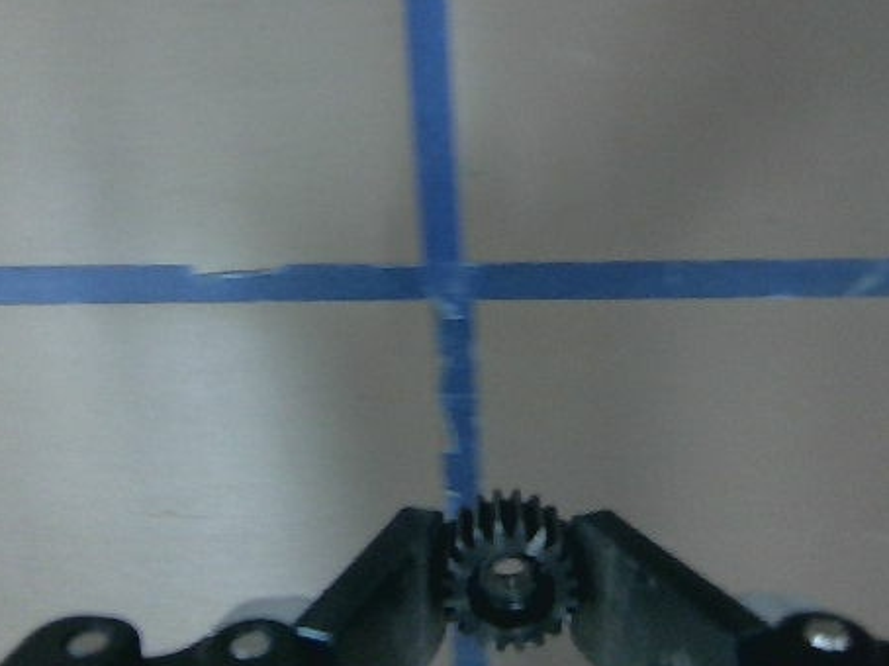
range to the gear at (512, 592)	133 millimetres
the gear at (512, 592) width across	18 millimetres
